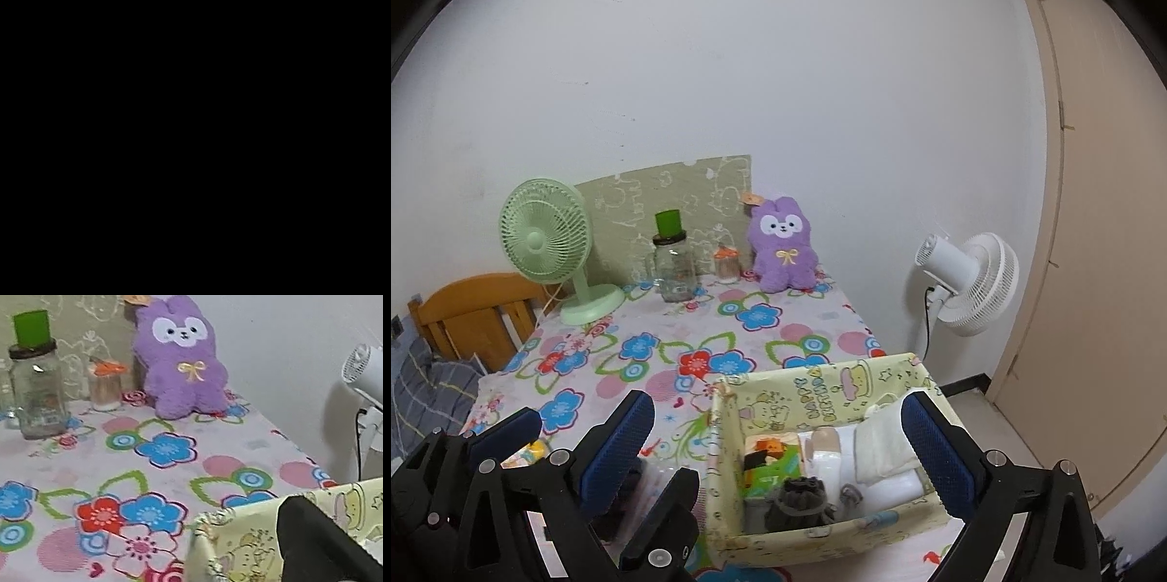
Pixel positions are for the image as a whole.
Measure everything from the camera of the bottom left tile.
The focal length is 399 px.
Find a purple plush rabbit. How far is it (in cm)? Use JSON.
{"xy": [181, 369], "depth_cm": 60.0}
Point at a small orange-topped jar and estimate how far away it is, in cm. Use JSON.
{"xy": [104, 385], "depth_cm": 63.0}
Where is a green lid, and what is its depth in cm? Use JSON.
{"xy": [31, 329], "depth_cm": 50.4}
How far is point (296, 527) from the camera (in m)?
0.097
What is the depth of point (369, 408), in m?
0.742
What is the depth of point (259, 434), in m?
0.574
